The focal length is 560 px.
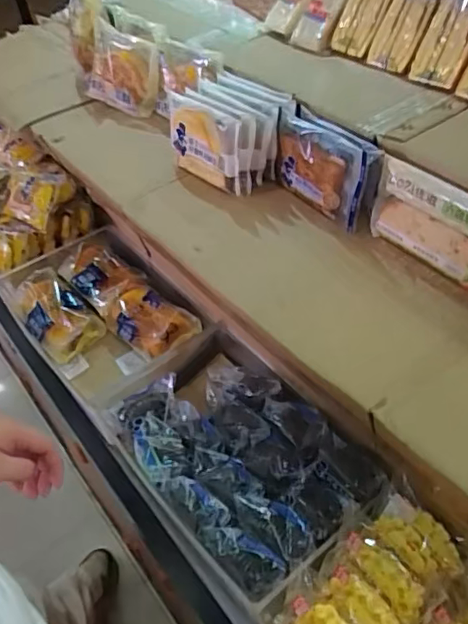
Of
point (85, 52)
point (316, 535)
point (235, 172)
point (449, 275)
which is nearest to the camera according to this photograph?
point (316, 535)

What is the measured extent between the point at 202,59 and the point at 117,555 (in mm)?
1175

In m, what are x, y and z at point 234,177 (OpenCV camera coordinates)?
(0.000, -0.176, 0.741)

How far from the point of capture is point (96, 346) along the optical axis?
83.5 centimetres

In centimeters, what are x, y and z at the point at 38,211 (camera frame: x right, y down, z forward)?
(-31.4, -15.9, 89.7)

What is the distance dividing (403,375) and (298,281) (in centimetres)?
16.8

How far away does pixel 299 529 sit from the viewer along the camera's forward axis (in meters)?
0.547

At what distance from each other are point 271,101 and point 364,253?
0.780ft

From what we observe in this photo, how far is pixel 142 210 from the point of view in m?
0.771

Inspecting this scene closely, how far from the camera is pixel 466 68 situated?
26.66 inches

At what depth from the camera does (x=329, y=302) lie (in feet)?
2.017

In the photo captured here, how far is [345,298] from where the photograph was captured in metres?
0.617

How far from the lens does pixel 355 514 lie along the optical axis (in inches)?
21.47

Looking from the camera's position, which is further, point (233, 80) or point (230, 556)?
point (233, 80)

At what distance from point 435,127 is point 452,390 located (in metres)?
0.329

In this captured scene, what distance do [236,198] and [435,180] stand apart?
0.882 feet

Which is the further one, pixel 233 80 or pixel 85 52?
pixel 85 52

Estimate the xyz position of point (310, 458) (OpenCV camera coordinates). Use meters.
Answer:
(0.082, 0.158, 0.597)

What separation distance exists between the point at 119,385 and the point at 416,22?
579 millimetres

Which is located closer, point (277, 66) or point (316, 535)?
point (316, 535)

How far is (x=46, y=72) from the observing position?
43.65 inches

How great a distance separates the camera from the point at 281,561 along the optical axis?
53.0 cm

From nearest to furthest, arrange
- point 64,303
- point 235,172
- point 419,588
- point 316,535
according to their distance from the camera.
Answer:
point 419,588 → point 316,535 → point 235,172 → point 64,303
